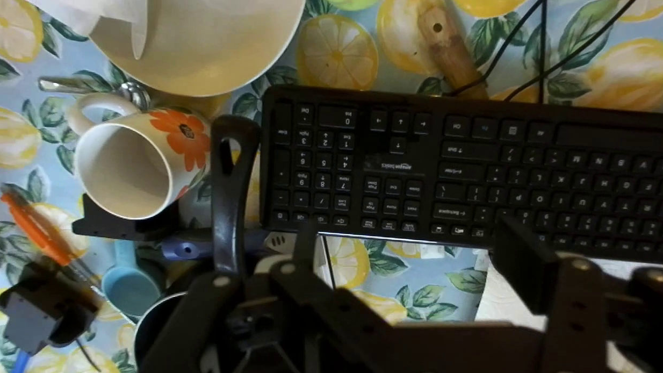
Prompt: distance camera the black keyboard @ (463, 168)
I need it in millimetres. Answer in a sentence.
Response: The distance from the camera to the black keyboard @ (463, 168) is 350 mm.

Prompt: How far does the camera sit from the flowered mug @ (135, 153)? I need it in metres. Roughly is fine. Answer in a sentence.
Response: From the lens, the flowered mug @ (135, 153) is about 0.37 m away.

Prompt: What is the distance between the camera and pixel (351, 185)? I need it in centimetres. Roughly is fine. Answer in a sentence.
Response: Seen from the camera, pixel (351, 185) lies at a depth of 36 cm.

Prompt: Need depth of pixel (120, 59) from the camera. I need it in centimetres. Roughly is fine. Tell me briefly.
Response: In camera coordinates, pixel (120, 59) has a depth of 36 cm.

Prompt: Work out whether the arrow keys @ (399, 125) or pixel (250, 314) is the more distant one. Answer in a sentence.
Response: Between the arrow keys @ (399, 125) and pixel (250, 314), the greater distance from the camera belongs to the arrow keys @ (399, 125).

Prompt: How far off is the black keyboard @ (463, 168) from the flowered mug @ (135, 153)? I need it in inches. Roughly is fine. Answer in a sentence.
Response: As the crow flies, the flowered mug @ (135, 153) to the black keyboard @ (463, 168) is 12 in.

